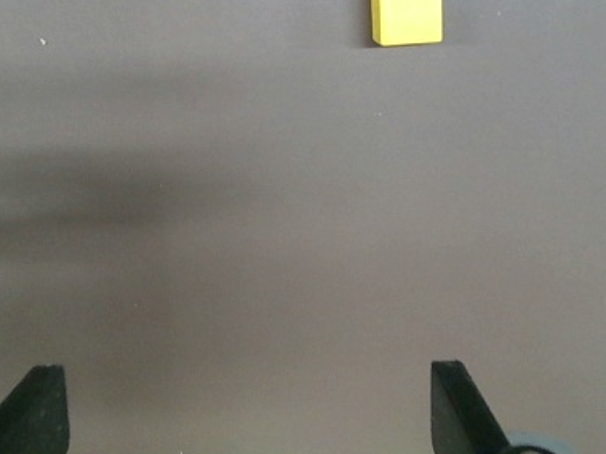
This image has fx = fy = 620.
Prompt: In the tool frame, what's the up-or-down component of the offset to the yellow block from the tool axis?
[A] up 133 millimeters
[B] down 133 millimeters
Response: A

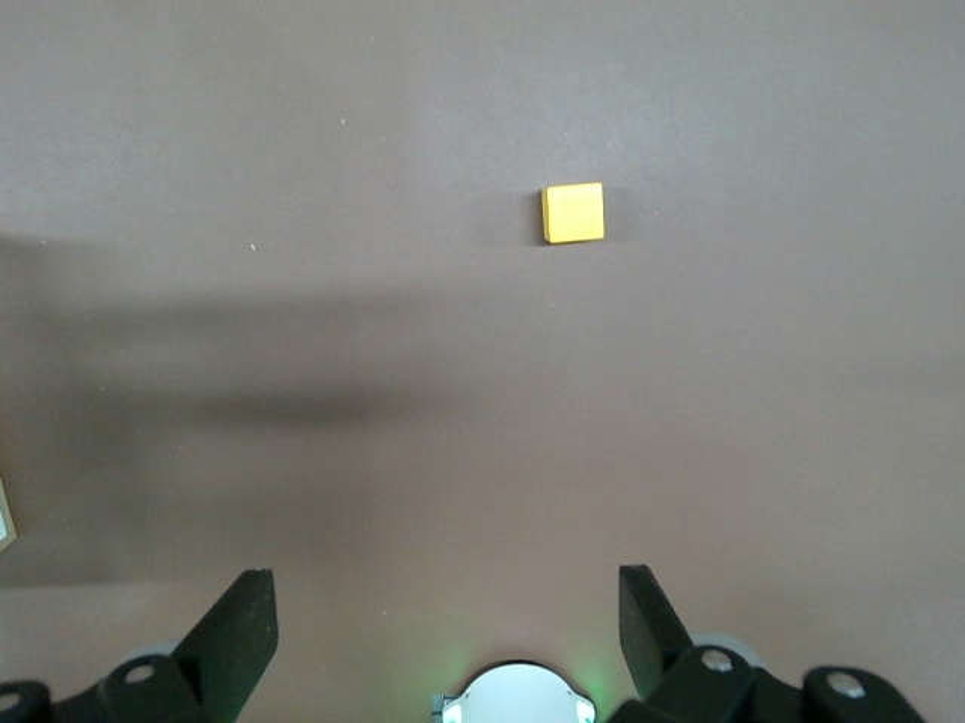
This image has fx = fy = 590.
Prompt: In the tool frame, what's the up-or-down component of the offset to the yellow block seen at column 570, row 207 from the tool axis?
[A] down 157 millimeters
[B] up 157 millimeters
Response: B

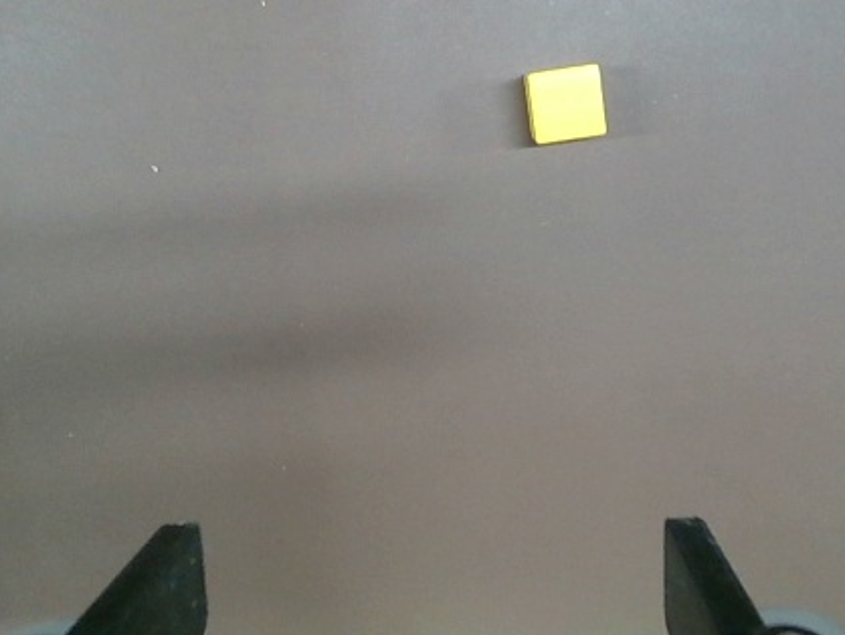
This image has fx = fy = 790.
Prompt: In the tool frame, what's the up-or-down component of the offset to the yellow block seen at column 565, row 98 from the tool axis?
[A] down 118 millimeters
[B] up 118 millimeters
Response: B

